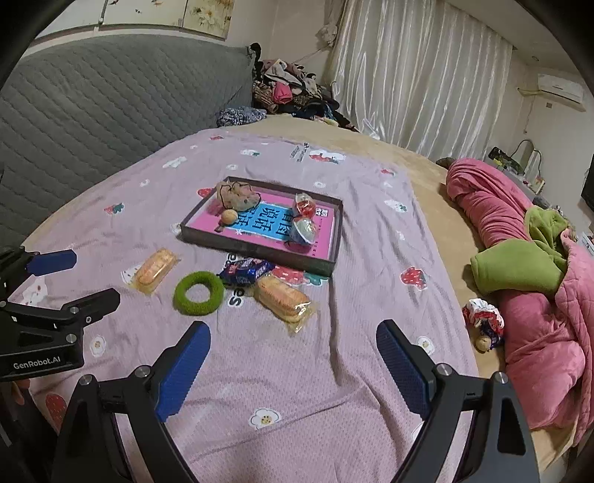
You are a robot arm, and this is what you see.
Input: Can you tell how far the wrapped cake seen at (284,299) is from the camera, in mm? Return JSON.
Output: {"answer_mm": 306}
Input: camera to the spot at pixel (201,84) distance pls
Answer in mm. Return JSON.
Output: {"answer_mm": 887}
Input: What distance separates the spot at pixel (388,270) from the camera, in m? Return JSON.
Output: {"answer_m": 0.421}
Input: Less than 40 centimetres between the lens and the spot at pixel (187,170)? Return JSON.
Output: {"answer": false}
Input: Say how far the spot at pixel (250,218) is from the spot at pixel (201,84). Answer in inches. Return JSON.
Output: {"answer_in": 40.7}
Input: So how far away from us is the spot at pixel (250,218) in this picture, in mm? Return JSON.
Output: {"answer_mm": 483}
